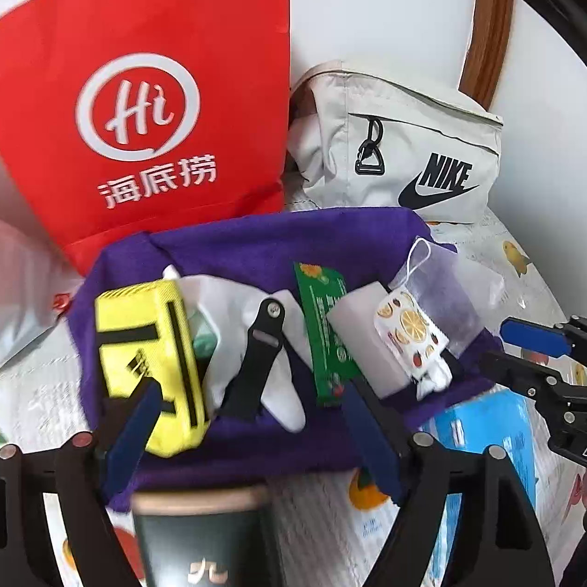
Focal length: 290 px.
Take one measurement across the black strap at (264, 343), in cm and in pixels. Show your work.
Actual span ≈ 9.0 cm
Edges: (236, 419), (280, 302)
Span in pixels = √((280 − 236)² + (419 − 302)²) = 125 px
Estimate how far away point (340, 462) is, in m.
0.160
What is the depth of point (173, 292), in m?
0.156
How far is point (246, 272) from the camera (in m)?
0.263
